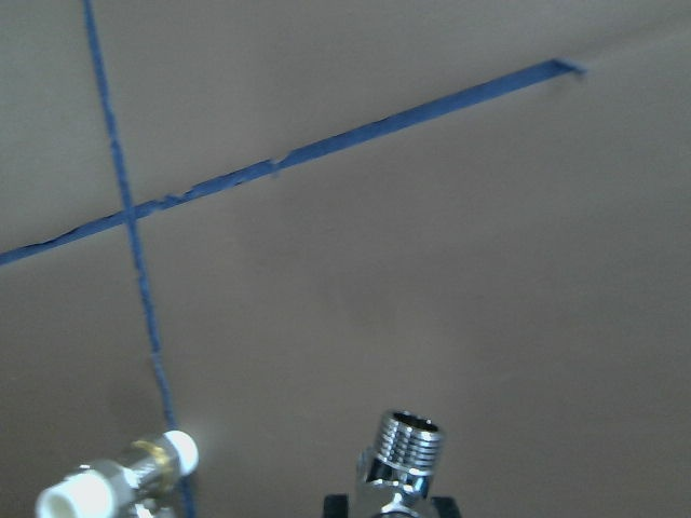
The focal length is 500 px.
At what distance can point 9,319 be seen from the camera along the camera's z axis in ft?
1.366

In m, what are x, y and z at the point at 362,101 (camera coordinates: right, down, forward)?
(0.009, -0.096, 0.307)

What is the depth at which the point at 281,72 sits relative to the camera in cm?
32.7

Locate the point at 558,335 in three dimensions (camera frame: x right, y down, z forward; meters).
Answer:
(0.114, 0.042, 0.268)

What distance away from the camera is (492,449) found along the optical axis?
280mm

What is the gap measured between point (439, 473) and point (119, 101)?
34.2 centimetres

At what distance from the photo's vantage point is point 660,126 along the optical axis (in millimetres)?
251

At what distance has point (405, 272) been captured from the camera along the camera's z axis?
29.7 centimetres

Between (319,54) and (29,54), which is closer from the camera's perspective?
(319,54)

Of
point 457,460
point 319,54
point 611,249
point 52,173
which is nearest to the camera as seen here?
point 611,249

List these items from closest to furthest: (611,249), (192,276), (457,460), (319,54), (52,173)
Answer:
(611,249), (457,460), (319,54), (192,276), (52,173)

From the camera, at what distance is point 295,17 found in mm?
324

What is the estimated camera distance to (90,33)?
15.17 inches

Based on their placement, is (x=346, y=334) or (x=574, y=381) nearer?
(x=574, y=381)

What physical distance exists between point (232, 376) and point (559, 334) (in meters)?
0.209

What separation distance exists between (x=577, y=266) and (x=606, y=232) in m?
0.022

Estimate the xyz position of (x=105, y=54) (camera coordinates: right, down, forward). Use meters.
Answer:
(-0.184, -0.155, 0.380)

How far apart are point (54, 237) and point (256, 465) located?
24.1 cm

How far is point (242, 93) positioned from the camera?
1.107 feet

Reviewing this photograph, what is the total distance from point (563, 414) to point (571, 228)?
100mm

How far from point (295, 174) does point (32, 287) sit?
0.251m

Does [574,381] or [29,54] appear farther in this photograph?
[29,54]

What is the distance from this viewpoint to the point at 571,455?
0.265m
